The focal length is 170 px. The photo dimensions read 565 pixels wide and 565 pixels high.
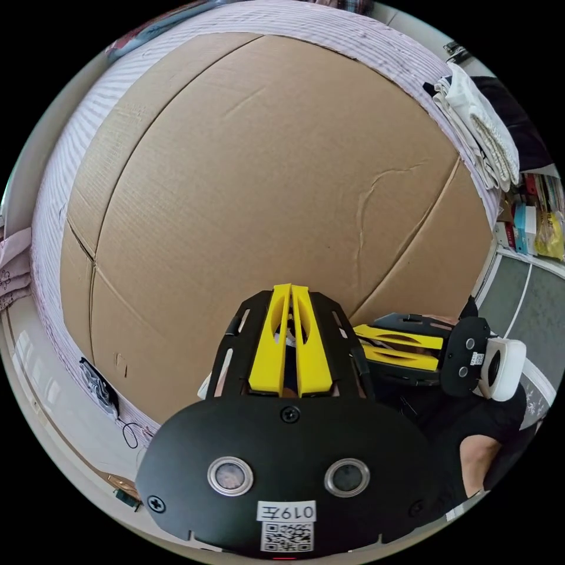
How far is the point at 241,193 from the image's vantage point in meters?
0.216

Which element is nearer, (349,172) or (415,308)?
(349,172)

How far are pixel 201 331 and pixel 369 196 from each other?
365 millimetres

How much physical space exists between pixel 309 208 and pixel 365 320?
8.20 inches

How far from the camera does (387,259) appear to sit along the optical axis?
0.791ft

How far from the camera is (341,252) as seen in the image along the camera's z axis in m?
0.239

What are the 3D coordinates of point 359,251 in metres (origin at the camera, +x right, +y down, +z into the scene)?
(0.115, -0.053, 0.238)

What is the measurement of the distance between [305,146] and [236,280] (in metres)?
0.232

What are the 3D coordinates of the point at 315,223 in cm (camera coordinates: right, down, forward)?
(4.4, -9.0, 22.8)

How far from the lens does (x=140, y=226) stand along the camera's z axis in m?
0.225

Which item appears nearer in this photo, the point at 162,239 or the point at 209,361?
the point at 162,239

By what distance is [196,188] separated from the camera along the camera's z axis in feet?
0.694

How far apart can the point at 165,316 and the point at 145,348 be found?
140 millimetres

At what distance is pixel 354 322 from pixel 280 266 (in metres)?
0.159

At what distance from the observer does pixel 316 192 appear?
0.704 feet

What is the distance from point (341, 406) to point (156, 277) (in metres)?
0.334

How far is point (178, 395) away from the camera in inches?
13.52

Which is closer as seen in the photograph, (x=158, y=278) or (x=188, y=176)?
(x=188, y=176)

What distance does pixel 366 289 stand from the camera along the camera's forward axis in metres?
0.255

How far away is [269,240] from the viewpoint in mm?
235

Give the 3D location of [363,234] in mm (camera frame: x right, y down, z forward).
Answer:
(120, -79, 230)

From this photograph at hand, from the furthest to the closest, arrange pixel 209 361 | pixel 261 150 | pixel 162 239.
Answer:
pixel 209 361 > pixel 162 239 > pixel 261 150

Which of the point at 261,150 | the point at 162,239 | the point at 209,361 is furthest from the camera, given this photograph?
the point at 209,361
